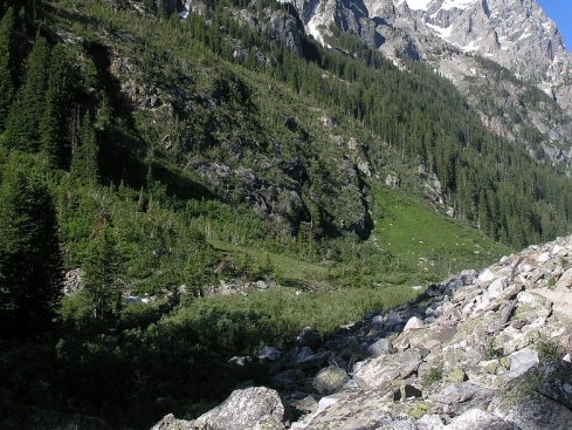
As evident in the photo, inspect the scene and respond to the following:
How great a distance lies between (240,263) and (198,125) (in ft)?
96.5

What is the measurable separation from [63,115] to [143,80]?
15.0 metres

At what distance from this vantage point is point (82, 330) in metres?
21.8

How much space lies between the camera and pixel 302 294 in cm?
3243

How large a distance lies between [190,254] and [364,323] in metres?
15.3

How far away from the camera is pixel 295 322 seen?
82.4ft

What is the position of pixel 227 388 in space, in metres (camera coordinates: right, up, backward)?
(-1.95, -5.92, -17.10)

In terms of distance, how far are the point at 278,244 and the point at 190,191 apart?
35.5 feet

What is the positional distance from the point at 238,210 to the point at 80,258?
72.9 ft

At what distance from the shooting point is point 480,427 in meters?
7.16

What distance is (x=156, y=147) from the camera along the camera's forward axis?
2180 inches

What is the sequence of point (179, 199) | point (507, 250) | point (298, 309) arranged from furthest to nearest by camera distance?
1. point (507, 250)
2. point (179, 199)
3. point (298, 309)

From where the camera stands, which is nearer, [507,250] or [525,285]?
[525,285]

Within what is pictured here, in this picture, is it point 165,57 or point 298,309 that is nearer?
point 298,309

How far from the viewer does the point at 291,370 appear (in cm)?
1792

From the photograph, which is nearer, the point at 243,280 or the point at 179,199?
the point at 243,280

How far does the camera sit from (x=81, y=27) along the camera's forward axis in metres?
68.0

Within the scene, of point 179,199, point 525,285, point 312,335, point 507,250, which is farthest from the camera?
point 507,250

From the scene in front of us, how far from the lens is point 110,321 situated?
79.1ft

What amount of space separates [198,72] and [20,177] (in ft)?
165

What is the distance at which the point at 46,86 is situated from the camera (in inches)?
1922

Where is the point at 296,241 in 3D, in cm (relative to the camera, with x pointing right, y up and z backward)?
(123, -279, -5127)

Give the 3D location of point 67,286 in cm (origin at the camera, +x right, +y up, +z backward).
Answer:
(-1311, -425, -3085)
